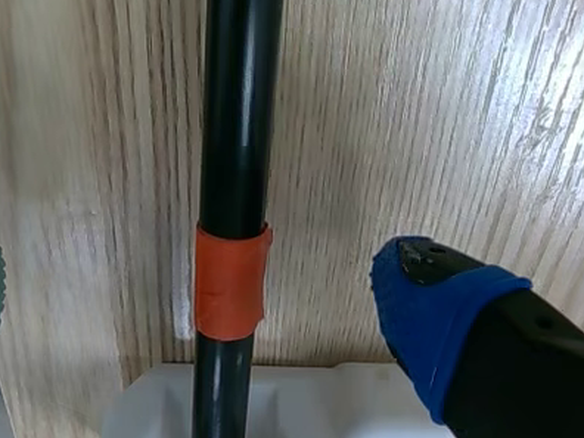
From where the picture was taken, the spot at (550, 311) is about 0.09 m away.
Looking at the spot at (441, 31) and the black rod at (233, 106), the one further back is the spot at (441, 31).
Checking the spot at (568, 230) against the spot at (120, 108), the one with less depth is the spot at (120, 108).
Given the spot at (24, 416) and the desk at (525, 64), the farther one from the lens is the spot at (24, 416).
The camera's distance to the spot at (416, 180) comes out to 0.13 m.
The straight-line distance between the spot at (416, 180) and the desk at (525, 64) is 0.03 m.
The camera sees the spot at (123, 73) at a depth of 0.11 m.
